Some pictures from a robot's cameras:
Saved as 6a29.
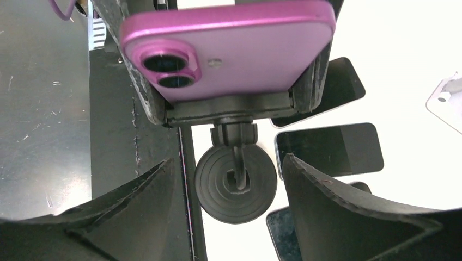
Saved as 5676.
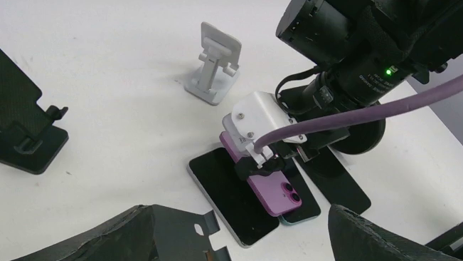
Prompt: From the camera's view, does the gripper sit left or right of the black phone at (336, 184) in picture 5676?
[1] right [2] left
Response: 2

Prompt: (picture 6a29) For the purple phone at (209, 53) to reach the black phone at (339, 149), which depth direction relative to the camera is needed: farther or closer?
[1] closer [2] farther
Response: 2

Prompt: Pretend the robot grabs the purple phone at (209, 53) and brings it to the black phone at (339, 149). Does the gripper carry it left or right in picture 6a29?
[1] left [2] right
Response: 2

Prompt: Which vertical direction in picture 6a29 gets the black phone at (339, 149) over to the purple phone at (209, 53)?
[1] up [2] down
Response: 1

